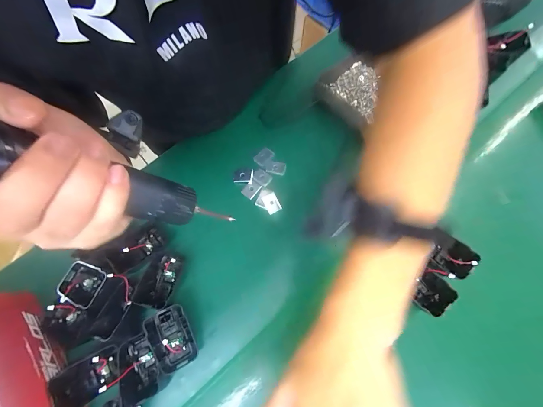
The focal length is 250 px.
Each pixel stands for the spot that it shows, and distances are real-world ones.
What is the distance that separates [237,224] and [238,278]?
80 millimetres

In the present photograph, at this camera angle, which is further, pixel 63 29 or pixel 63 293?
pixel 63 293

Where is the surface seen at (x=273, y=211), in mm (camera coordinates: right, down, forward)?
(3, 12, 354)

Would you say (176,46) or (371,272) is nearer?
(371,272)

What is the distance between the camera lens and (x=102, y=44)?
0.208 m

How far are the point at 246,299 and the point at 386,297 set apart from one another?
215 millimetres

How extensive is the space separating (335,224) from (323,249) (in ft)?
0.131

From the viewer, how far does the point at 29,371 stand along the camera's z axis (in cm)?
25.9

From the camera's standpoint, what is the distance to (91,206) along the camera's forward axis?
14.7 centimetres

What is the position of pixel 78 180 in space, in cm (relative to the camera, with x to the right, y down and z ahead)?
(-10.9, -1.3, 13.9)

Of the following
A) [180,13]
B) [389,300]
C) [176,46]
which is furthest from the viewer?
[176,46]

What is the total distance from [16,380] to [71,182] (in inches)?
10.01

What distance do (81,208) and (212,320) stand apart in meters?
0.242

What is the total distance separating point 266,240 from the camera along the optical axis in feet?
1.235

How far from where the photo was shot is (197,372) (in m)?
0.299

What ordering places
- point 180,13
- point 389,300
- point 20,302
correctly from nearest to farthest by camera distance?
1. point 389,300
2. point 180,13
3. point 20,302

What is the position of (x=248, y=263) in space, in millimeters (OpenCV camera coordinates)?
(-35, 89, 370)

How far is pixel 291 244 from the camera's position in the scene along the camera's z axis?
36.6 cm

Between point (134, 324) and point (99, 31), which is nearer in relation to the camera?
point (99, 31)

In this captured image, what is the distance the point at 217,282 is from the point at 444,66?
1.111 feet

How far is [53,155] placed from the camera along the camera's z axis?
0.132 metres

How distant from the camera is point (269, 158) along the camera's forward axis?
1.234 ft

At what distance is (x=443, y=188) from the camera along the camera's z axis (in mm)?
179
